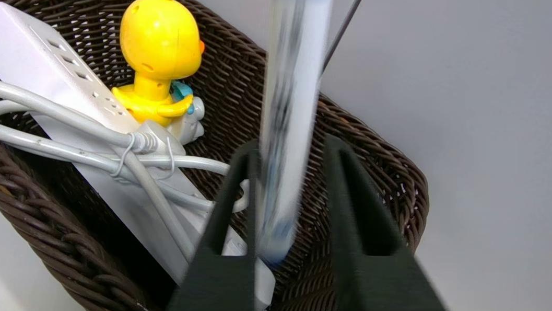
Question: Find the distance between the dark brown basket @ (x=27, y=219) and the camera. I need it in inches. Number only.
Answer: 5.0

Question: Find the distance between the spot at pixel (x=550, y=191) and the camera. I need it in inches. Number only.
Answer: 8.0

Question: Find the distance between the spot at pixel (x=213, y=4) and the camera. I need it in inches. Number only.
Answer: 11.3

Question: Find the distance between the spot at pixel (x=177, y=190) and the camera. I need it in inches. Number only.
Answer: 7.0

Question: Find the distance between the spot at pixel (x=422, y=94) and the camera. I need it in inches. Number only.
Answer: 8.8

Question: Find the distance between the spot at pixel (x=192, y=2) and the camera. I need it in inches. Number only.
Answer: 11.3

